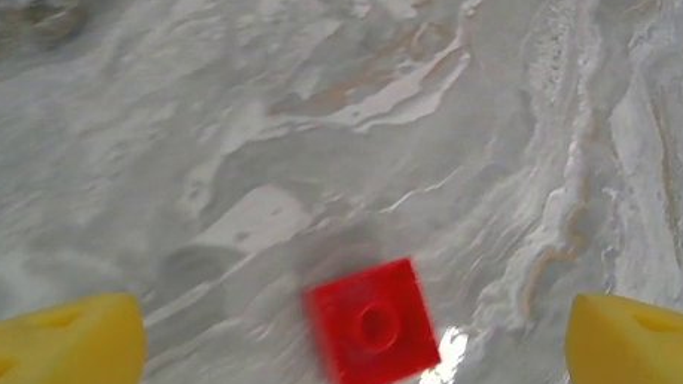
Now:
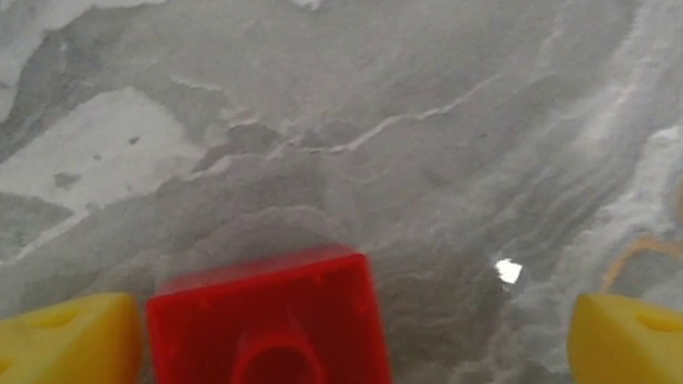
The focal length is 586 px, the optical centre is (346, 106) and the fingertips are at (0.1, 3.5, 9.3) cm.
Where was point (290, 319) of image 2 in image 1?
[379, 294]
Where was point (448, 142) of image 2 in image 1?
[441, 203]
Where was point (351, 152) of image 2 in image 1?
[391, 212]
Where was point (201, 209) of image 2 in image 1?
[315, 248]
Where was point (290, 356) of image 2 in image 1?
[379, 315]
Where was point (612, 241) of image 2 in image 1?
[534, 254]
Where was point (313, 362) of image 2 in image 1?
[392, 315]
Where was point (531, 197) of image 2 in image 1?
[488, 232]
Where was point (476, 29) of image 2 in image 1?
[450, 140]
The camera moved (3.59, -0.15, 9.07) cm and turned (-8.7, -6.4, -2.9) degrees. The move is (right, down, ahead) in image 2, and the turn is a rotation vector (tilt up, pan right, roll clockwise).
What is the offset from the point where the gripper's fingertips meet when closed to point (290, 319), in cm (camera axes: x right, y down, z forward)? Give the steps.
Same point in image 1: (379, 294)
Lens distortion: small
Without the rotation = (379, 294) rotated by (8.7, 6.4, 2.9) degrees = (436, 204)
Shift in x = 436 - 290 = 146 px
Pixels from centre = 436 - 346 = 90 px
Depth = (focal length × move right - pixels from centre × move ahead) / shift = (586 × 3.59 - 90 × 9.07) / 146 = (2103.74 - 816.3) / 146 = 1287.44 / 146 = 8.8 cm
Right of the camera = (x - centre x) × depth / focal length = (290 - 346) × 8.8 / 586 = -0.8 cm
Down from the camera = (y - centre y) × depth / focal length = (319 - 106) × 8.8 / 586 = 3.2 cm
From the fingertips = (right, down, depth) - fingertips = (-0.8, 3.2, 8.8) - (0.1, 3.5, 9.3) = (-0.9, -0.3, -0.5) cm
Between the fingers? yes
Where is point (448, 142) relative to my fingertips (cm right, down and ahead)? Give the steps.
Same point in image 1: (441, 203)
Lens distortion: small
Without the rotation = (441, 203) rotated by (8.7, 6.4, 2.9) degrees = (505, 121)
Shift in x = 505 - 448 = 57 px
Pixels from centre = 505 - 346 = 159 px
Depth = (focal length × move right - pixels from centre × move ahead) / shift = (586 × 3.59 - 159 × 9.07) / 57 = (2103.74 - 1442.13) / 57 = 661.61 / 57 = 11.6 cm
Right of the camera = (x - centre x) × depth / focal length = (448 - 346) × 11.6 / 586 = 2.0 cm
Down from the camera = (y - centre y) × depth / focal length = (142 - 106) × 11.6 / 586 = 0.7 cm
From the fingertips = (right, down, depth) - fingertips = (2.0, 0.7, 11.6) - (0.1, 3.5, 9.3) = (1.9, -2.8, 2.3) cm
Between the fingers? no
